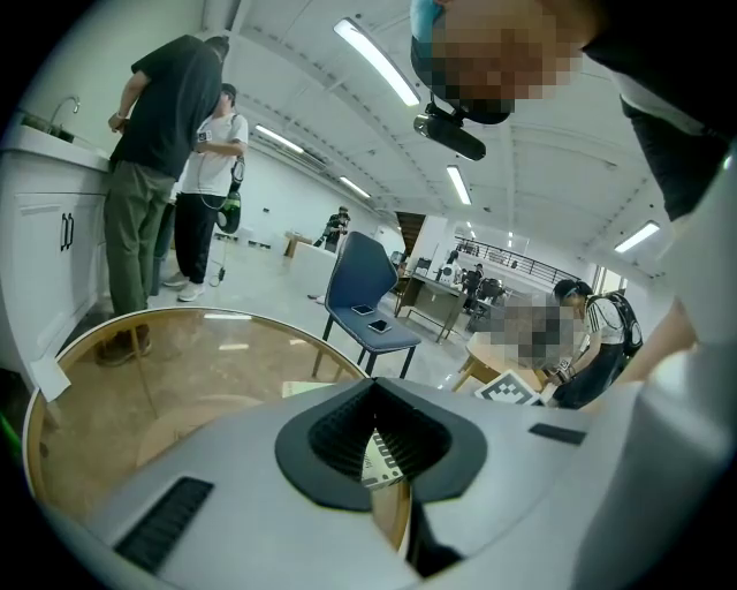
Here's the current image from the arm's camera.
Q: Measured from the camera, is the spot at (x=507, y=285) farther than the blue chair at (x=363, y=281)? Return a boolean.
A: True
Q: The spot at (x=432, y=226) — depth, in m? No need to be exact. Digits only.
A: 4.51
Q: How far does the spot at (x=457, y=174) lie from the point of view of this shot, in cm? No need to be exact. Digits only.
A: 242
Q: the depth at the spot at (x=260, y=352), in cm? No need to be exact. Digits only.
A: 39
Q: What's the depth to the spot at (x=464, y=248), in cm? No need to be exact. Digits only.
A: 452
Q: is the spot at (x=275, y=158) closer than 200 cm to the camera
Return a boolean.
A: False
